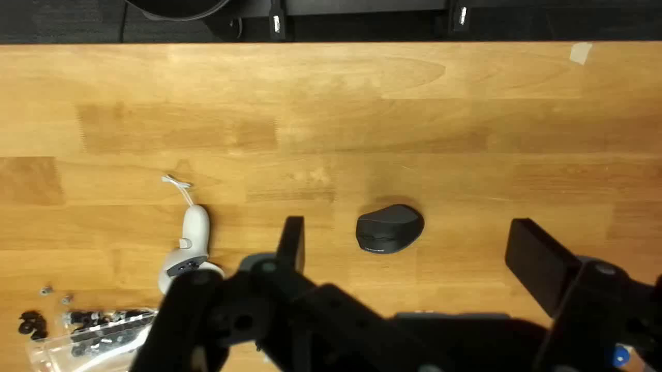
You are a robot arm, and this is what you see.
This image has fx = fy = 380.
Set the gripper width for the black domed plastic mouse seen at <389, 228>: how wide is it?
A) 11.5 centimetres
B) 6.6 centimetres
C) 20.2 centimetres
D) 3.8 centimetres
B
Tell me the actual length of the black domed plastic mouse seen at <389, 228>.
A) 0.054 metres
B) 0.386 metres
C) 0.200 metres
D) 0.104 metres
D
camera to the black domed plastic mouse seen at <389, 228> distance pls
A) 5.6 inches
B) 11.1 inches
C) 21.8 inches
C
